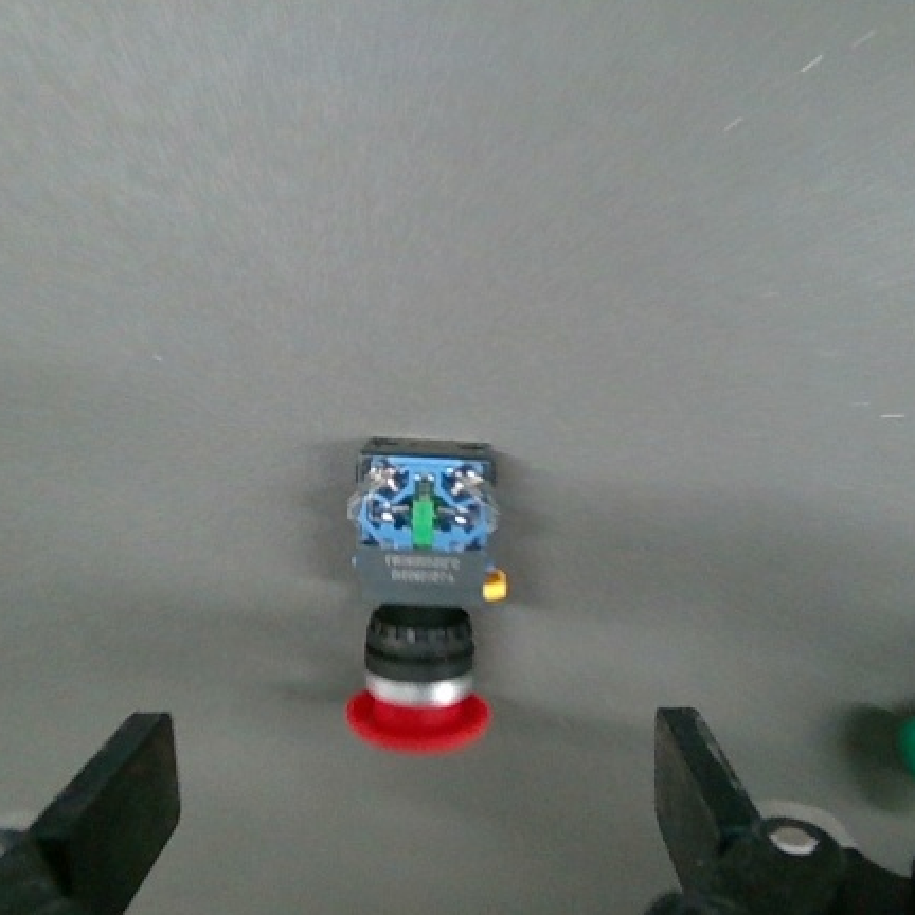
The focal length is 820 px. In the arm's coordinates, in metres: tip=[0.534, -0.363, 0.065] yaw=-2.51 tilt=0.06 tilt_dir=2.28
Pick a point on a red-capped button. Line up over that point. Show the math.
Red-capped button: at (418, 581)
Spot straight below the gripper: (428, 674)
Offset right in the image ≈ -0.002 m
Offset up in the image ≈ 0.024 m
Image right, in the arm's axes = (cos(yaw), sin(yaw)) = (cos(-2.51), sin(-2.51)) = (-0.807, -0.590)
Image up, in the arm's axes = (-sin(yaw), cos(yaw)) = (0.590, -0.807)
Move = offset right × image right + offset up × image up = -0.002 × (-0.807, -0.590) + 0.024 × (0.590, -0.807) = (0.016, -0.018) m
New position = tip + move = (0.534, -0.363) + (0.016, -0.018) = (0.550, -0.381) m
Distance to move = √(0.016² + (-0.018)²) = 0.024 m
Lined up before moving (within 0.02 m)? 0.024 ≥ 0.02, so no
